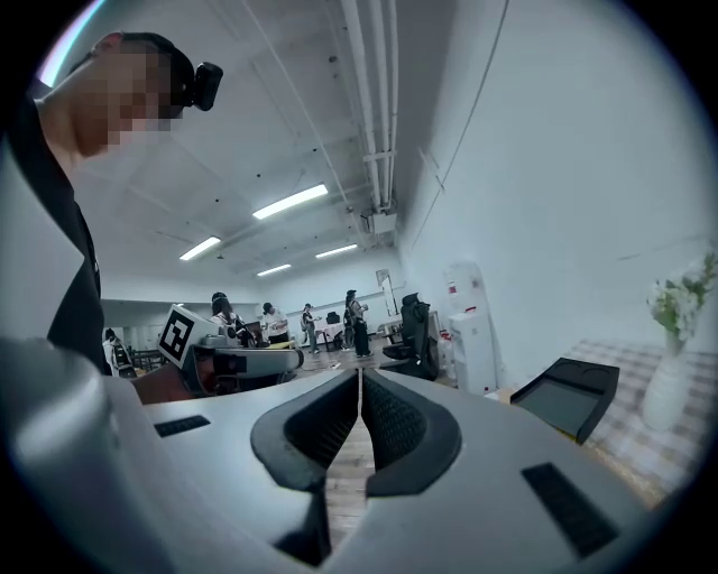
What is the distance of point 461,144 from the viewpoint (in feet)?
3.11

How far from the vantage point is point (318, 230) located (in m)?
4.46

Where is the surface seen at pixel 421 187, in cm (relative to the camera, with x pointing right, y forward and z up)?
(85.8, 210.8, 139.3)

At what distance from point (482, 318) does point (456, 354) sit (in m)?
0.47

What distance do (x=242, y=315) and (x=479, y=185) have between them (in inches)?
235.96

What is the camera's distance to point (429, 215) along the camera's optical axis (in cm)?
214.9

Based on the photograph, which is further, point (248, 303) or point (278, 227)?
point (248, 303)

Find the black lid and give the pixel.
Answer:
(565, 394)

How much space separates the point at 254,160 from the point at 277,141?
0.52 metres

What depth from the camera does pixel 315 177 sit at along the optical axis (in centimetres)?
281.4

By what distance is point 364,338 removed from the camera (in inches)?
149.98

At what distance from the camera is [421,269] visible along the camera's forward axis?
131.85 inches

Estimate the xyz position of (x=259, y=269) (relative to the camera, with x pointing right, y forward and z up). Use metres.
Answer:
(-3.205, 4.926, 0.545)

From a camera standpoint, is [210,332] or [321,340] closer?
[210,332]

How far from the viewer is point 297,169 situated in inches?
99.60

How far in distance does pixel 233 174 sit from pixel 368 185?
2.47 m

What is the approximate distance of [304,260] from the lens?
4.91 metres

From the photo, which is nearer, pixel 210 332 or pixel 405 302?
pixel 210 332
